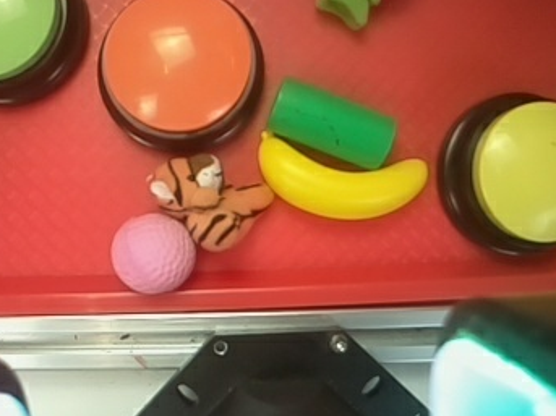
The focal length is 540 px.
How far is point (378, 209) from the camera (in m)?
0.27
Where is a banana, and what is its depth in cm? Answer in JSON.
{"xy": [342, 186], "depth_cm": 26.9}
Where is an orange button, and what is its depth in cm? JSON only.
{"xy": [179, 63], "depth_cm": 25.9}
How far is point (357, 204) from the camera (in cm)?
27.0
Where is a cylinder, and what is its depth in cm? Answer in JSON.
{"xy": [331, 120], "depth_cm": 26.6}
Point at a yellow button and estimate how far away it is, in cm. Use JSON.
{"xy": [537, 172], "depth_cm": 25.9}
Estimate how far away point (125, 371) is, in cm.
28.5
